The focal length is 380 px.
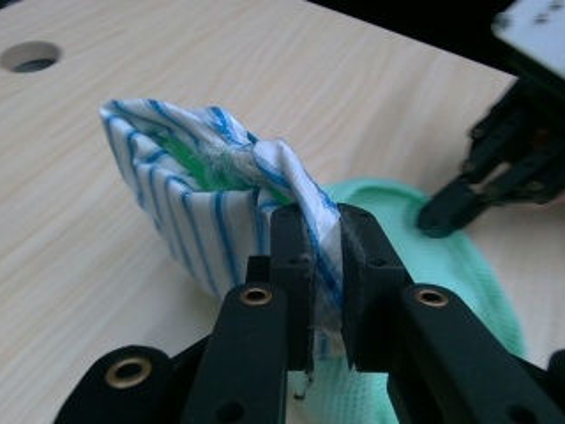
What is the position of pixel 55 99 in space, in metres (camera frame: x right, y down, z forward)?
(-0.179, -0.089, 0.303)

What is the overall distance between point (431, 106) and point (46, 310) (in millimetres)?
327

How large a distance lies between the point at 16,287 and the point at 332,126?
9.46 inches

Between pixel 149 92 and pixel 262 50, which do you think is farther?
pixel 262 50

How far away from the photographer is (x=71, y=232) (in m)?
0.234

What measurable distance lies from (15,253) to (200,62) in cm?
21.8

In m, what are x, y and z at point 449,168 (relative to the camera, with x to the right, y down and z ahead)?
(0.130, -0.034, 0.296)

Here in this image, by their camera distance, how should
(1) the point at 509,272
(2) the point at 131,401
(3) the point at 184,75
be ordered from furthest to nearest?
1. (3) the point at 184,75
2. (1) the point at 509,272
3. (2) the point at 131,401

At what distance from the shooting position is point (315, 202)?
0.093m

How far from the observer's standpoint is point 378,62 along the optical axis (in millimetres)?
372

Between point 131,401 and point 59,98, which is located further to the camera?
point 59,98

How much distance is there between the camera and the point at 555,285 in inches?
9.57

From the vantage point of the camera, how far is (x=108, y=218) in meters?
0.242

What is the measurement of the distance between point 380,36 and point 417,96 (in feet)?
0.324

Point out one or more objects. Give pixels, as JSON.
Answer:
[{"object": "blue-and-white striped cloth", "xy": [203, 200]}]

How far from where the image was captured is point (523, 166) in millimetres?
210

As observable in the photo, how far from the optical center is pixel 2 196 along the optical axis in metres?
0.245

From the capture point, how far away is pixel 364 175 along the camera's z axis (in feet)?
0.932
